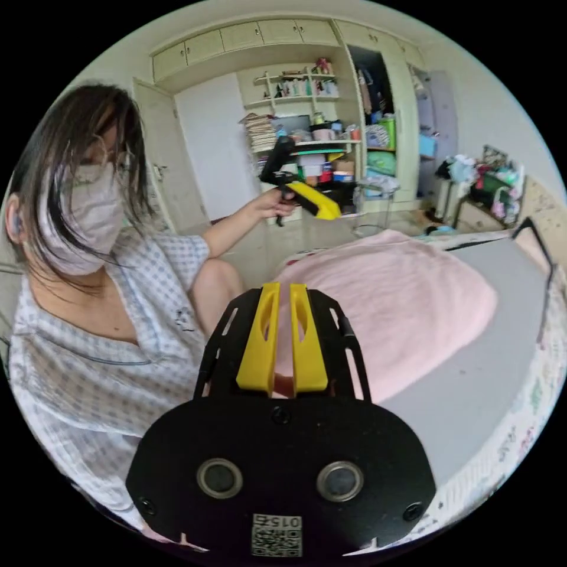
which is deeper the spot at pixel (209, 206) or the spot at pixel (256, 159)
Reply in plain English.
The spot at pixel (209, 206) is farther.

Is the spot at pixel (336, 362) less than 30 mm from the camera?
No.

Please estimate how far the spot at pixel (336, 362) lies from the spot at pixel (209, 206). A rough figure will do. Reply in plain English.
2890 mm or so.

Based on this photo, what's the distance between the spot at pixel (378, 349) and the spot at pixel (254, 353)? A rough figure will do. Reply in plain English.
Just about 191 mm.

